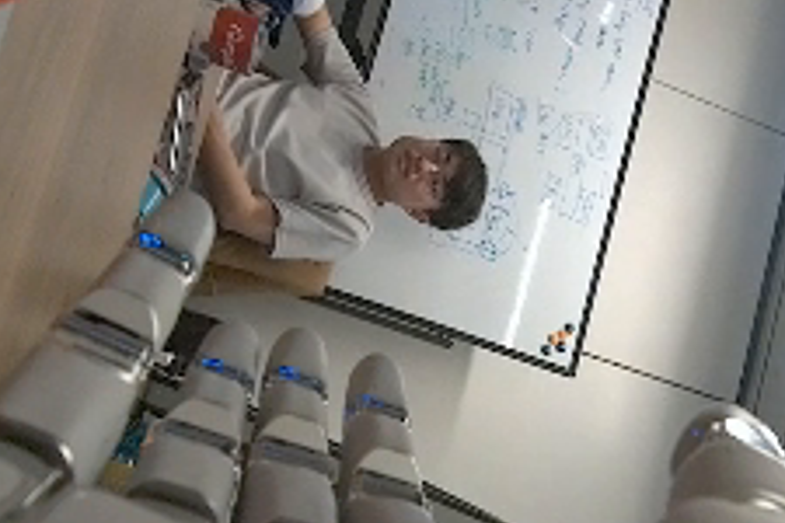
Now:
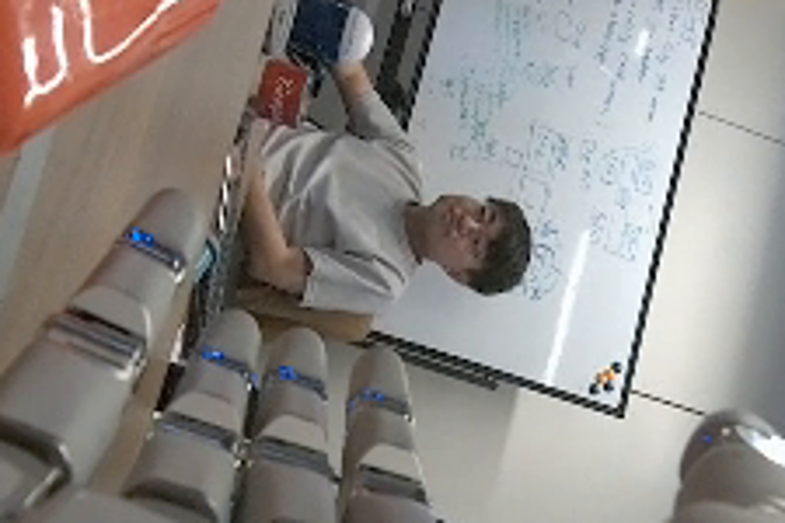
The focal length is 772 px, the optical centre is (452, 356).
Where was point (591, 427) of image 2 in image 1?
[543, 386]
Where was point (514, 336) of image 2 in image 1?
[470, 297]
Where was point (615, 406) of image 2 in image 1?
[565, 365]
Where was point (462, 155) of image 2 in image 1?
[420, 115]
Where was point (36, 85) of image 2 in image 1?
out of view
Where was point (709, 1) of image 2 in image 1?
out of view
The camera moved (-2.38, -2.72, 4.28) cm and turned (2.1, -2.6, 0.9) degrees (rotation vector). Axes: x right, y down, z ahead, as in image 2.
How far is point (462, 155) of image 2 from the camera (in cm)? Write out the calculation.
Match in image 1: (420, 115)
Lens distortion: small, but non-square pixels can throw off triangulation
Depth: about 202.9 cm
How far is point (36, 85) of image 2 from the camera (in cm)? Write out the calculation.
Match in image 1: out of view, so can't triangulate
Depth: about 13.3 cm
